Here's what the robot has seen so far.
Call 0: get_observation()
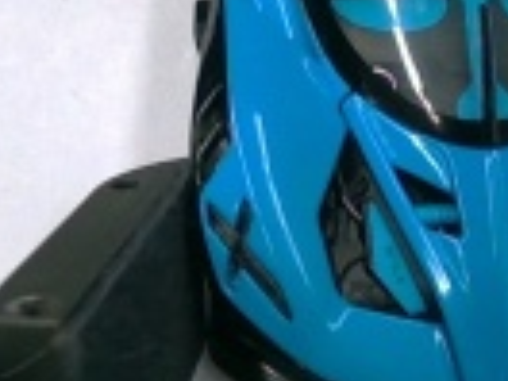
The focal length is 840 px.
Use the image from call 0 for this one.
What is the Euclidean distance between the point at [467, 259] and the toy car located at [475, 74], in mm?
around 19 mm

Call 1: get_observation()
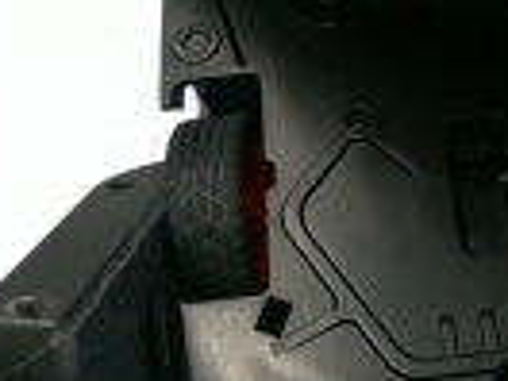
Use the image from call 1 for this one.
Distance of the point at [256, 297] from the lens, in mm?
around 77 mm

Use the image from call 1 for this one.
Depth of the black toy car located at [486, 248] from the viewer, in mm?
around 73 mm

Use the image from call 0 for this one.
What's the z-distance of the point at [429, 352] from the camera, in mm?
around 77 mm

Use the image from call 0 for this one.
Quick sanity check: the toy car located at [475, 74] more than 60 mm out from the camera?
yep

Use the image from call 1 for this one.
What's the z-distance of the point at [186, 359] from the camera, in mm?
around 78 mm

